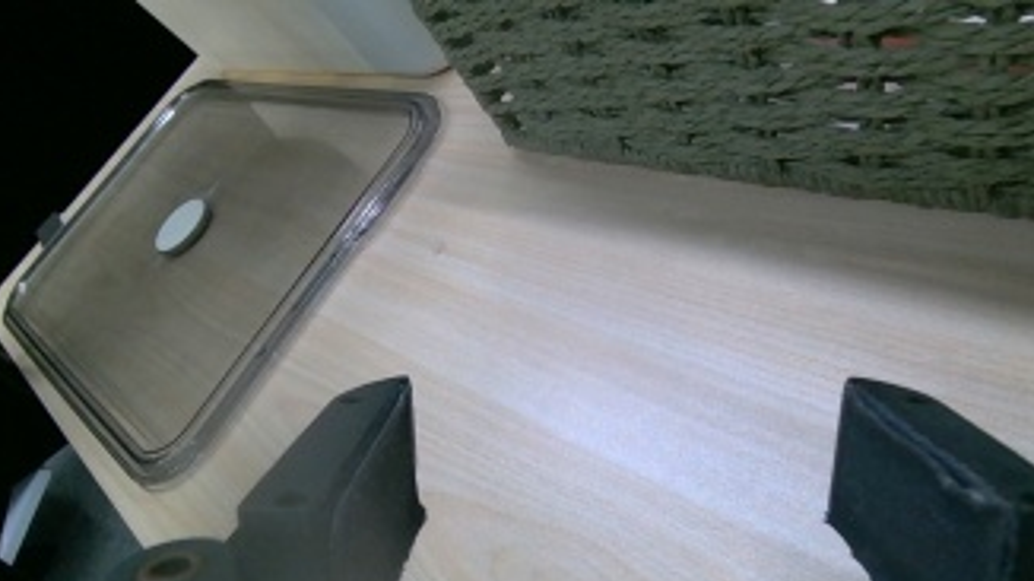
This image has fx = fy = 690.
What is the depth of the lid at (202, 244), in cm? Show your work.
Real span ≈ 20.3 cm
Endpoints: (77, 409), (319, 91)
Span in the image = √((319 - 77)² + (409 - 91)²) = 400 px
Distance = focal length × real span / span in the image = 690 × 20.3 / 400 = 35.0 cm
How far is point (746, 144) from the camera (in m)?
0.184
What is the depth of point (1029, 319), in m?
0.143
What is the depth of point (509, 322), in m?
0.219
